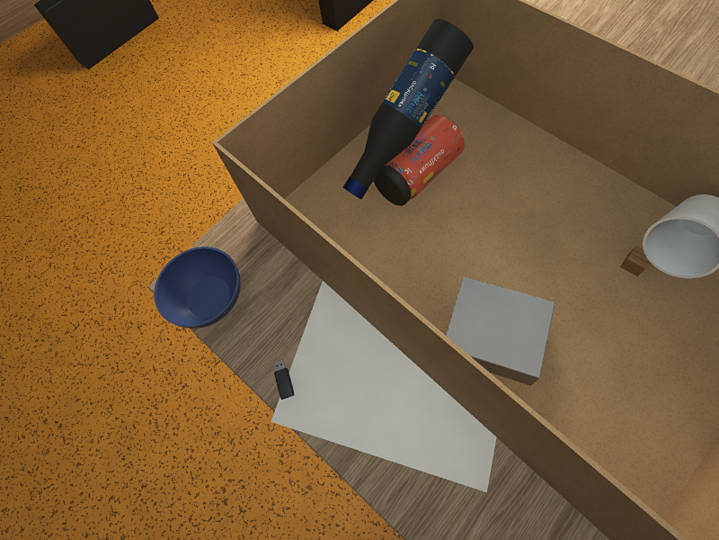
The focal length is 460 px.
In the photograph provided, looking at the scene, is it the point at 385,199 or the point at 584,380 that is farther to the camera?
the point at 385,199

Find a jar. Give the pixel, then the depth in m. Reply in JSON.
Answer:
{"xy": [421, 160], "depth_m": 0.605}

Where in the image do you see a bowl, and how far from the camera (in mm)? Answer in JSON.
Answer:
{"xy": [197, 287], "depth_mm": 626}

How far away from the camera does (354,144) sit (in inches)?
27.85

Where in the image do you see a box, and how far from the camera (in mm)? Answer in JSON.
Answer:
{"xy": [501, 328], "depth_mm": 520}

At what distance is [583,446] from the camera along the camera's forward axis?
49.8 centimetres

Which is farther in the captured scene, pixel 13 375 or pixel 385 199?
pixel 13 375

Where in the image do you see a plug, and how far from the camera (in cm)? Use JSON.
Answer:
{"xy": [283, 380], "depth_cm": 55.4}

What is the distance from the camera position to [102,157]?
5.412ft

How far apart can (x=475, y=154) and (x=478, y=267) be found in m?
0.186

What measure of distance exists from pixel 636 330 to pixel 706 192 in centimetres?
19.6

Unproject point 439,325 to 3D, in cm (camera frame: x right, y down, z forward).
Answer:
(10.1, 6.9, 57.2)

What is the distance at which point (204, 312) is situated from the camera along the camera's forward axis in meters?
0.609

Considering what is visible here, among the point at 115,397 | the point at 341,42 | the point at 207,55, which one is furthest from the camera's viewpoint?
the point at 207,55

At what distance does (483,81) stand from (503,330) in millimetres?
406

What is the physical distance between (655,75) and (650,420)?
38.4cm

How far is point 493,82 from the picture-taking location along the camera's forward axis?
691 millimetres

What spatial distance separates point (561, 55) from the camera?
577 mm

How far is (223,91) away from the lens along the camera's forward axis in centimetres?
173.5

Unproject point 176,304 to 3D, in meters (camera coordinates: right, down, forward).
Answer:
(-0.243, 0.046, 0.606)

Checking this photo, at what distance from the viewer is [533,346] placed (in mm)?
509
